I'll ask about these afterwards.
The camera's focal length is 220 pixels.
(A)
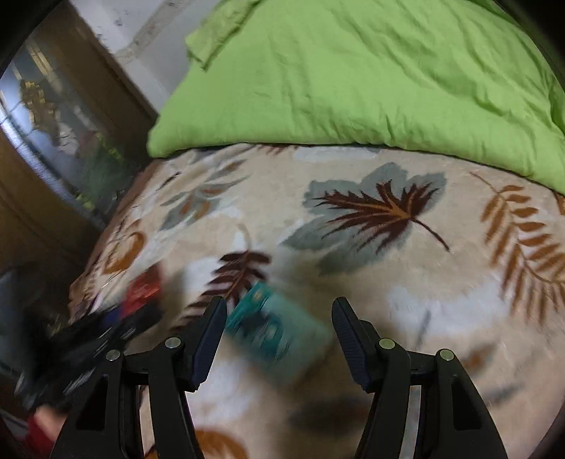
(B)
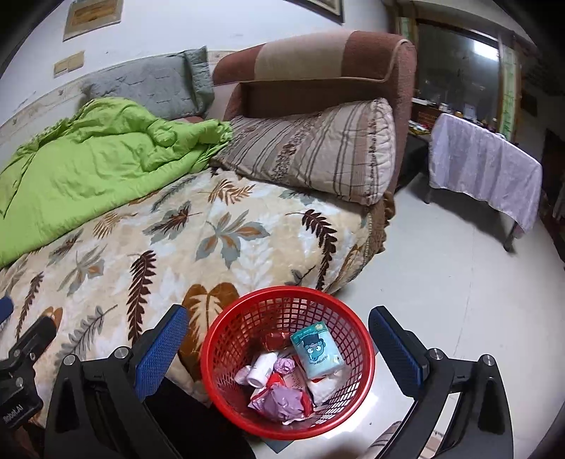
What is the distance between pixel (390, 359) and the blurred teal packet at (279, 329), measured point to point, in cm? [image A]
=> As the crow flies, pixel (390, 359) to the blurred teal packet at (279, 329) is 8.8 cm.
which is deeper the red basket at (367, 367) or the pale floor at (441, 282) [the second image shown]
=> Of the two, the red basket at (367, 367) and the pale floor at (441, 282), the farther is the pale floor.
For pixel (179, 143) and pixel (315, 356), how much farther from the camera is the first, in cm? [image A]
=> From the camera, pixel (179, 143) is more distant than pixel (315, 356) by 26.8 cm.
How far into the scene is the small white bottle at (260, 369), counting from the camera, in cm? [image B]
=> The distance between the lens and the small white bottle at (260, 369) is 28.3 cm.
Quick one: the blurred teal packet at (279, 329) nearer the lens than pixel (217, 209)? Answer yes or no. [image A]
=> yes
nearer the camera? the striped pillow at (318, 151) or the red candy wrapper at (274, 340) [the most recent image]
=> Between the red candy wrapper at (274, 340) and the striped pillow at (318, 151), the nearer to the camera turns out to be the red candy wrapper.
